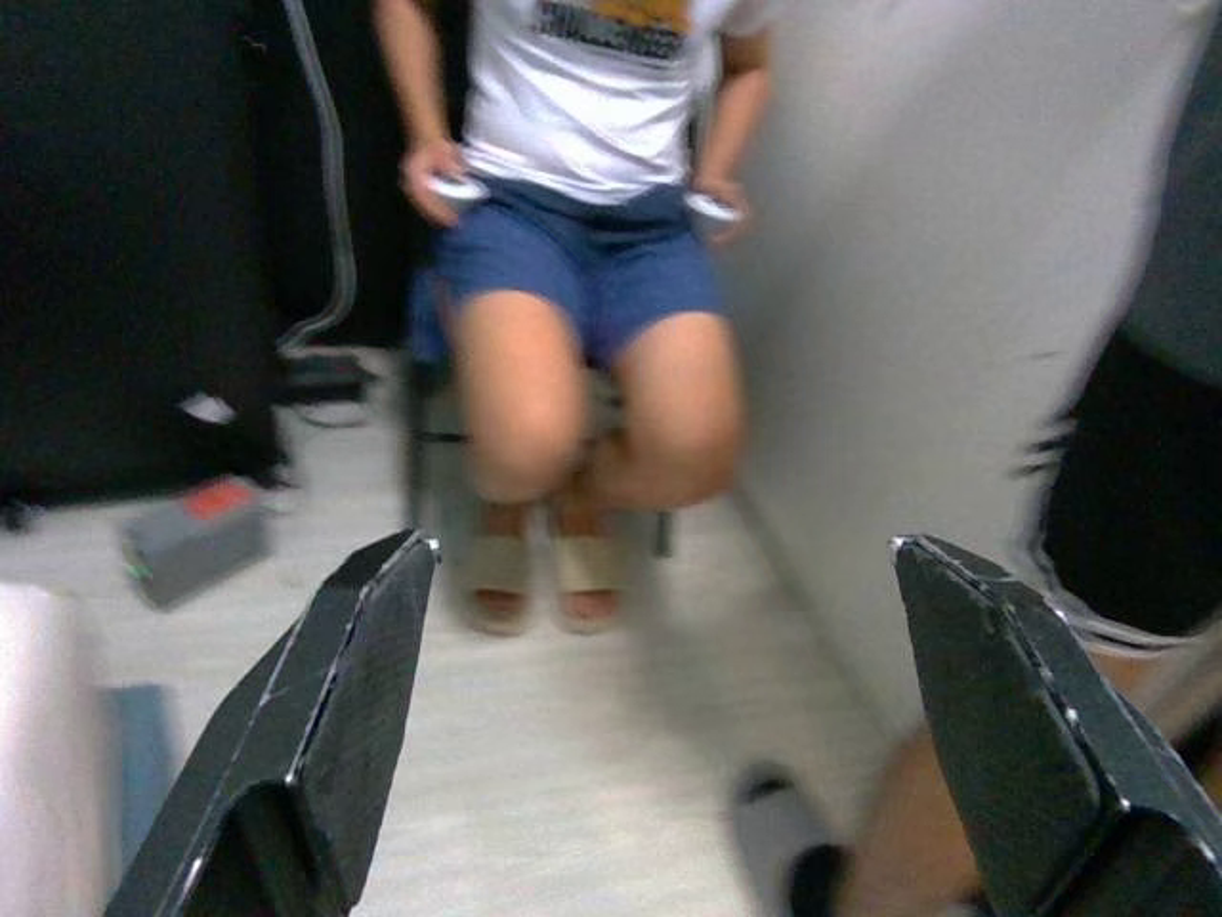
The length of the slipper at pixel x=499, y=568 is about 14 centimetres.
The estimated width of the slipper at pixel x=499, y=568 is 8 centimetres.
